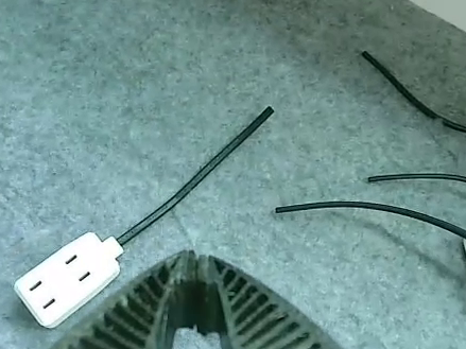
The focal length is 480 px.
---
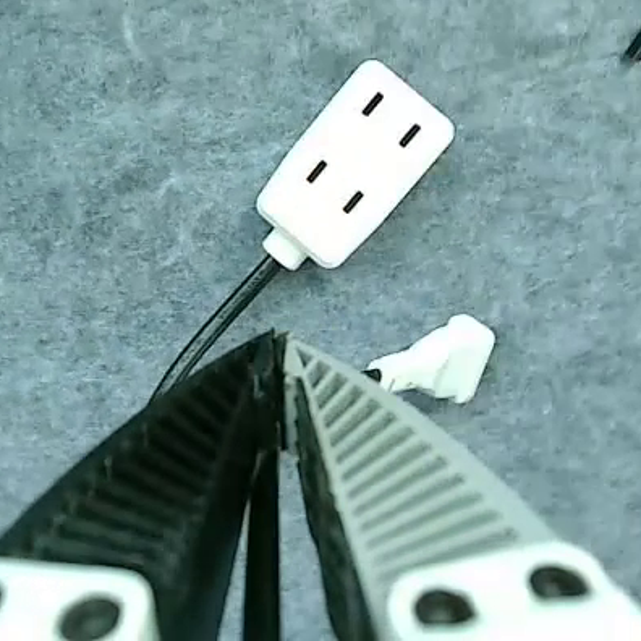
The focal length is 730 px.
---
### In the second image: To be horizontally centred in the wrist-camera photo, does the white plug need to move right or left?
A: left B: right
A

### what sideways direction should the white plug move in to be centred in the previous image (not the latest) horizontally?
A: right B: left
A

